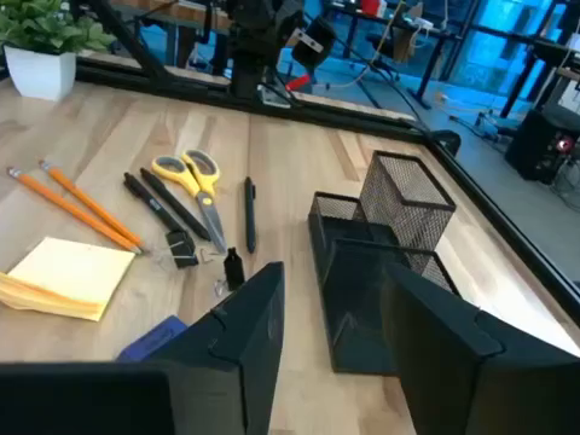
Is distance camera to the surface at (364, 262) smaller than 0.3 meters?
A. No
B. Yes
A.
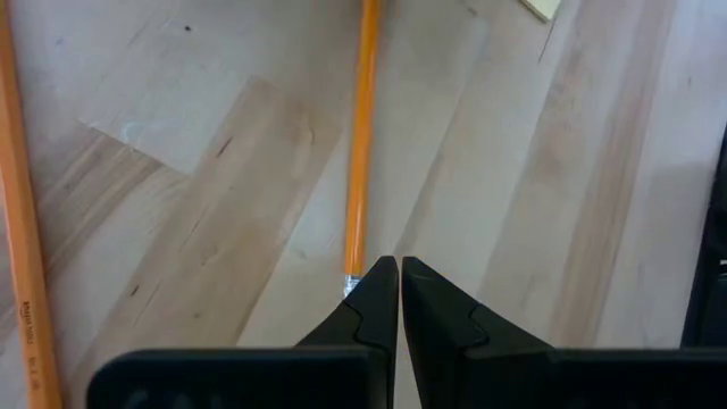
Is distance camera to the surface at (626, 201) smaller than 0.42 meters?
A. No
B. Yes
B.
